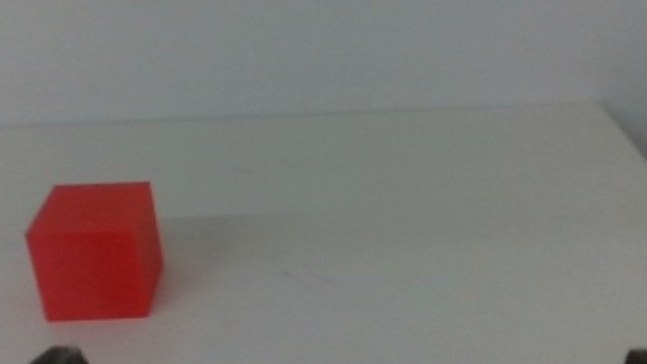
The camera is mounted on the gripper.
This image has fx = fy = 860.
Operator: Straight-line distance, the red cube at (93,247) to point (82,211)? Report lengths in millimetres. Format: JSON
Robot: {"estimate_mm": 23}
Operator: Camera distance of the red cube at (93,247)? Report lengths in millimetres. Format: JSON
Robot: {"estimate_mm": 410}
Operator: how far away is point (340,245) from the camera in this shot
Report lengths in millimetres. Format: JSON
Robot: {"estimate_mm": 480}
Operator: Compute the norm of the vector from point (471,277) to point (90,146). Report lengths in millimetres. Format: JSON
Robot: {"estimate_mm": 290}
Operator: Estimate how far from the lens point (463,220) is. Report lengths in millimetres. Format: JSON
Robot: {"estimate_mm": 502}
